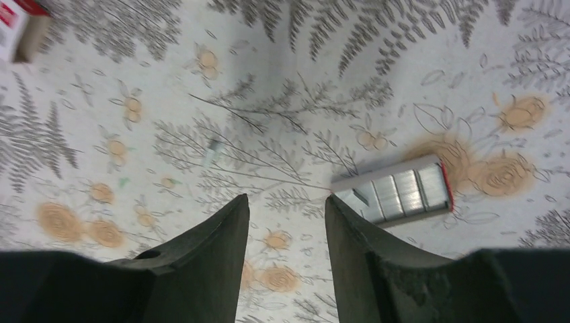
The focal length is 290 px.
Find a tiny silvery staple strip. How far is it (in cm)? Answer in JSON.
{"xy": [400, 194], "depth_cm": 18.4}
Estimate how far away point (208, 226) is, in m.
0.100
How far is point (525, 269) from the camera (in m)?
0.032
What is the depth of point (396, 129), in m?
0.174
